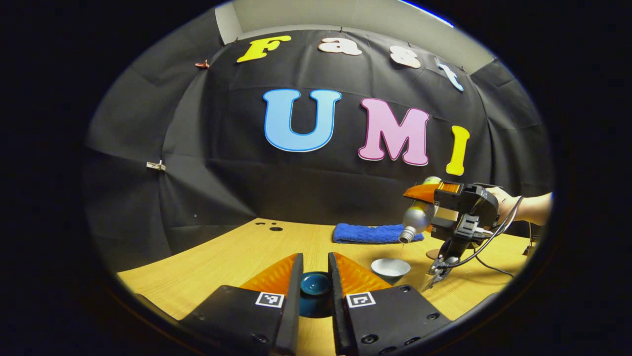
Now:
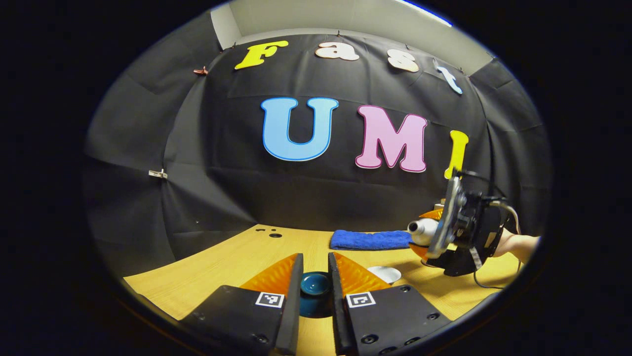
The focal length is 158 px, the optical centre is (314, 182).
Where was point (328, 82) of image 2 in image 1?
[331, 75]
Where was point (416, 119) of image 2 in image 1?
[419, 113]
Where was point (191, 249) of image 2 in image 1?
[188, 244]
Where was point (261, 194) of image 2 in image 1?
[262, 186]
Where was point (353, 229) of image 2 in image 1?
[355, 222]
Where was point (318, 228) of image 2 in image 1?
[319, 221]
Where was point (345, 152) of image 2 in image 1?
[348, 144]
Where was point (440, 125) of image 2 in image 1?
[441, 120]
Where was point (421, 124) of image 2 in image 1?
[424, 118]
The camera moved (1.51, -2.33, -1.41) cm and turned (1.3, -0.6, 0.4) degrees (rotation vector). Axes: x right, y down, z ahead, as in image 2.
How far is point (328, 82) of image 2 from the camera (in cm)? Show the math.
In image 1: (331, 75)
Lens distortion: too large to triangulate
Estimated depth ≈ 60.7 cm
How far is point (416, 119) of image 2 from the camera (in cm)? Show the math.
In image 1: (419, 113)
Lens distortion: too large to triangulate
Estimated depth ≈ 60.2 cm
